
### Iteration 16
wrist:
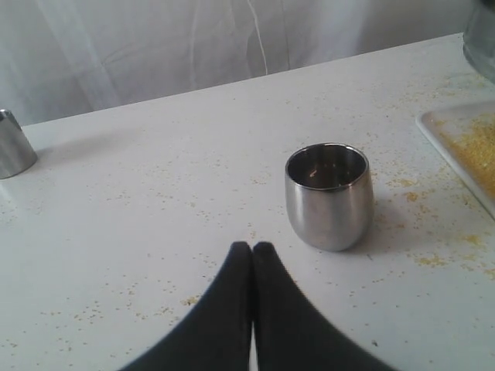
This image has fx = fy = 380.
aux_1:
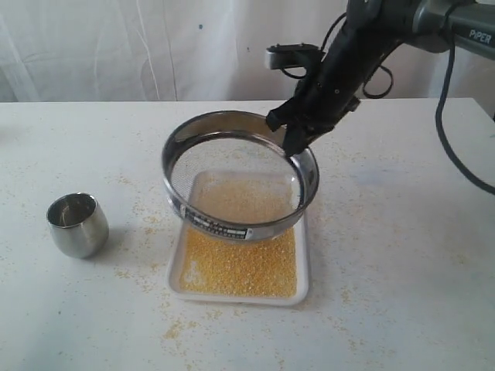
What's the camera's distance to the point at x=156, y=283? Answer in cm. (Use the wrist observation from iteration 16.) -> 33 cm.
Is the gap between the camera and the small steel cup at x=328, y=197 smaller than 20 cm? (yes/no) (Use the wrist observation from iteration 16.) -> No.

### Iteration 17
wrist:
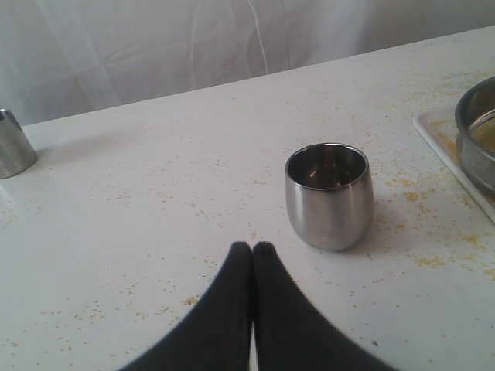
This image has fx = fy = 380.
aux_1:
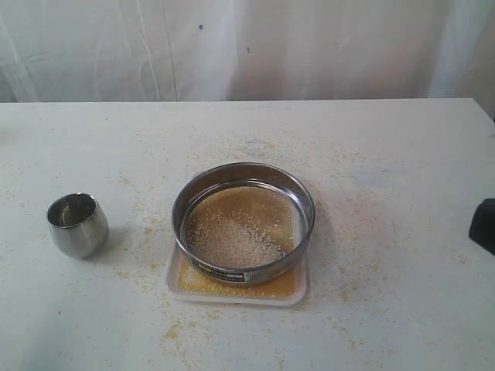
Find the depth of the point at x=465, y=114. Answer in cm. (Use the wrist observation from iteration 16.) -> 47 cm.
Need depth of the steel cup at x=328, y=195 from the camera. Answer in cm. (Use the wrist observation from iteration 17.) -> 28 cm.
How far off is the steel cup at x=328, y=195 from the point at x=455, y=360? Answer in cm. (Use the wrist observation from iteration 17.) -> 13 cm.
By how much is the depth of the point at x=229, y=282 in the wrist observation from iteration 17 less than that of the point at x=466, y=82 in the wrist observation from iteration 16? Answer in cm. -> 45 cm.
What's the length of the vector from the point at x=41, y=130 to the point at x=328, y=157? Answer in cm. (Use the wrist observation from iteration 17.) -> 57 cm.
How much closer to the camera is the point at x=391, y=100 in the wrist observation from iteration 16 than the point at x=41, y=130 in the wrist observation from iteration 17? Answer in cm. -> 16 cm.
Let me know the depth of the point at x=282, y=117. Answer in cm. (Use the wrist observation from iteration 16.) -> 55 cm.
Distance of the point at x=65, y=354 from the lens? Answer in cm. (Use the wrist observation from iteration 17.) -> 29 cm.
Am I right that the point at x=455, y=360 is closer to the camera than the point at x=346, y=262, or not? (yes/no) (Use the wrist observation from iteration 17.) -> Yes.
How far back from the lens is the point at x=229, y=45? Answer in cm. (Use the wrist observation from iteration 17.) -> 75 cm.
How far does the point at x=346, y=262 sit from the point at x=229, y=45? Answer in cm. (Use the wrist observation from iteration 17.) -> 55 cm.
